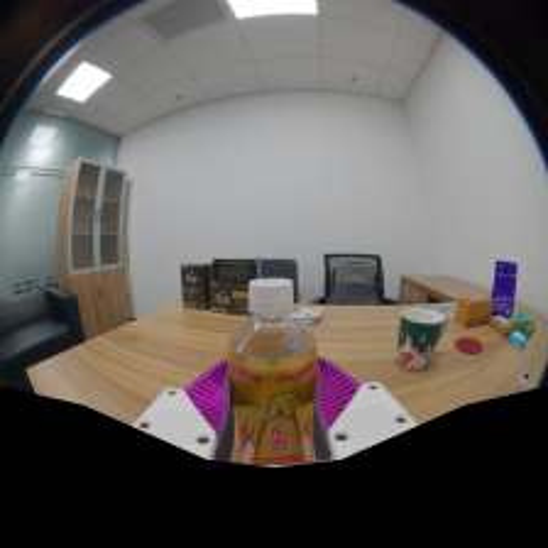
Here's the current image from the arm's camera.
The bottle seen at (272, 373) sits 9.4 cm from the camera.
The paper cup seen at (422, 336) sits 27.2 cm from the camera.
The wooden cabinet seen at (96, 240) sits 152.4 cm from the camera.
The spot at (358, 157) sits 160.0 cm from the camera.
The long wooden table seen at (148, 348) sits 36.6 cm from the camera.
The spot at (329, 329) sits 51.9 cm from the camera.
